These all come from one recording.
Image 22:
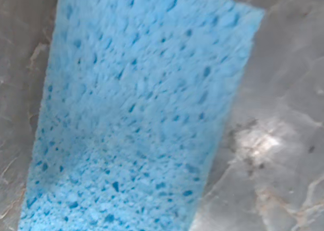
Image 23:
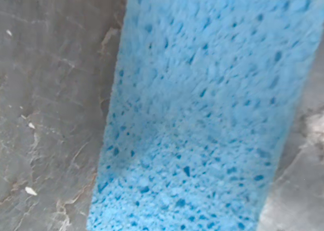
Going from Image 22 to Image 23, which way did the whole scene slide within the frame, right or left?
right
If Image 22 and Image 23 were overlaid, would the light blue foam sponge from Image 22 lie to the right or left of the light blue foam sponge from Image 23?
left
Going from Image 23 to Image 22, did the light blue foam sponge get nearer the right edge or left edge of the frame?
left edge
